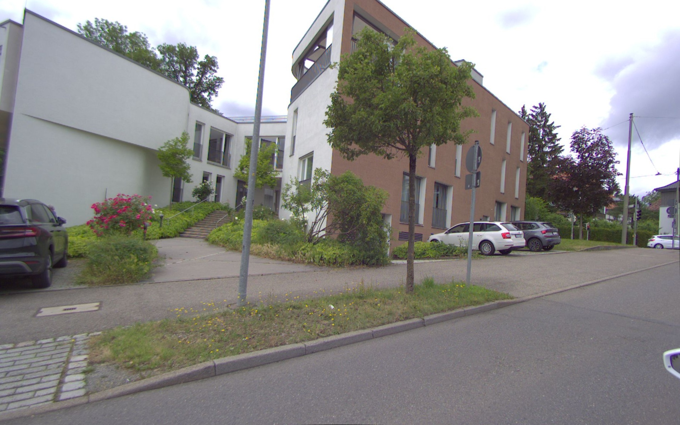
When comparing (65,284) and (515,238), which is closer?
(65,284)

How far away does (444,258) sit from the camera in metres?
12.6

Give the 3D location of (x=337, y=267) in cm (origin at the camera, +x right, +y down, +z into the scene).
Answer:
(-15, 145, 1005)

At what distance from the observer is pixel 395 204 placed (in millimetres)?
17830

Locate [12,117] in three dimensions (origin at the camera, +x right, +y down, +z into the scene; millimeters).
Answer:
(-13219, -3758, 13960)

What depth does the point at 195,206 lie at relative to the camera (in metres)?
20.6

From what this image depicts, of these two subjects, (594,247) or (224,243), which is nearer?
(224,243)

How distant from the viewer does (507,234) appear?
1461 cm

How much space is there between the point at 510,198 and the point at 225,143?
23.5 meters

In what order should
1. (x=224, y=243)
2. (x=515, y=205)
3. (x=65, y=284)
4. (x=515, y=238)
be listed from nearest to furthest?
(x=65, y=284) → (x=224, y=243) → (x=515, y=238) → (x=515, y=205)

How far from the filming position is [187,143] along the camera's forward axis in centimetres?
2362

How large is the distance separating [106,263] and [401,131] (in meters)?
6.58

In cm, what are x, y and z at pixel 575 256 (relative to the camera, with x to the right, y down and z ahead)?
(992, 168, 1483)

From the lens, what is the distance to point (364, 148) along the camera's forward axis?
6.02 m

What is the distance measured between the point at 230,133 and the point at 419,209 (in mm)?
16171

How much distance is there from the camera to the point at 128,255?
7.66m

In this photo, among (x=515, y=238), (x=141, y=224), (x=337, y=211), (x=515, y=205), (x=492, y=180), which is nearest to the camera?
(x=141, y=224)

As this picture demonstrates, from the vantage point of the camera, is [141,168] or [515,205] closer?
[141,168]

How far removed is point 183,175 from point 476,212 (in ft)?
62.8

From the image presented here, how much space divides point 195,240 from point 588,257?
16627mm

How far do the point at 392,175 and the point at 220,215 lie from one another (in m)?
10.4

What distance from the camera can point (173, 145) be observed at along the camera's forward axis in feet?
61.9

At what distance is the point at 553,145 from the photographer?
58.8m
